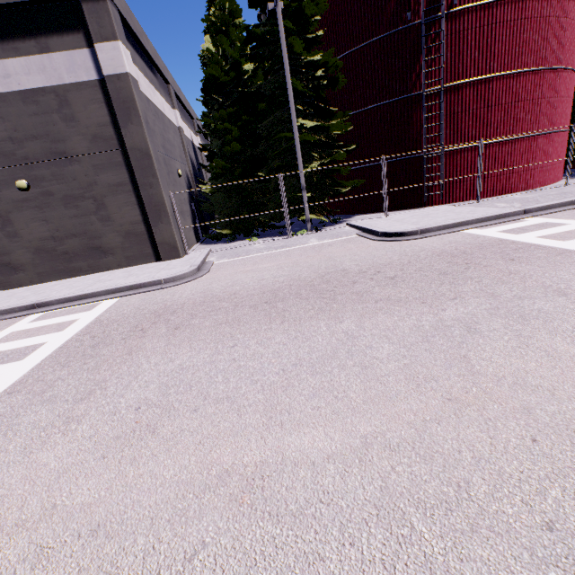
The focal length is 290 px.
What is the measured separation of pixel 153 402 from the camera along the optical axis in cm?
398

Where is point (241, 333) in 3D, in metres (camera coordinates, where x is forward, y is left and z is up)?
(5.55, 0.89, -0.89)

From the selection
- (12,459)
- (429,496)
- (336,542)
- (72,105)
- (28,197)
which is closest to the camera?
(336,542)

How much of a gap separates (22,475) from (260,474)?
2.71m

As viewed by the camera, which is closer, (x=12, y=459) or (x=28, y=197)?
(x=12, y=459)

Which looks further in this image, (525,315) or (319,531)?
(525,315)

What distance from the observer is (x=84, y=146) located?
39.1ft

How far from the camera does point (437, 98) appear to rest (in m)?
15.3

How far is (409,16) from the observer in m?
14.5

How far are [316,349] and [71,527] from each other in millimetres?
3333

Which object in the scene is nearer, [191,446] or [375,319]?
[191,446]

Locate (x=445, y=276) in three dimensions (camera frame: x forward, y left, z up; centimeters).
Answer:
(661, -363, 26)

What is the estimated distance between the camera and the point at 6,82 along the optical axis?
36.0 feet

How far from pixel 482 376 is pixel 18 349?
925cm

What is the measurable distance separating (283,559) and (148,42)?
21.0 meters

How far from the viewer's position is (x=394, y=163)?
17.2 metres

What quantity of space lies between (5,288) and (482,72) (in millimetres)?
25415

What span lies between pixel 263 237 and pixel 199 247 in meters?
3.96

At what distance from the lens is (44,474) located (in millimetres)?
3111

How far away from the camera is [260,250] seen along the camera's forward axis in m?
13.1

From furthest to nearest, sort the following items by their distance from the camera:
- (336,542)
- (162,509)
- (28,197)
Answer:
(28,197) → (162,509) → (336,542)

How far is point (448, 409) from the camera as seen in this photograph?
9.99ft

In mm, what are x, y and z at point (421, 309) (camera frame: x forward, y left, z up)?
(5266, -2460, -403)
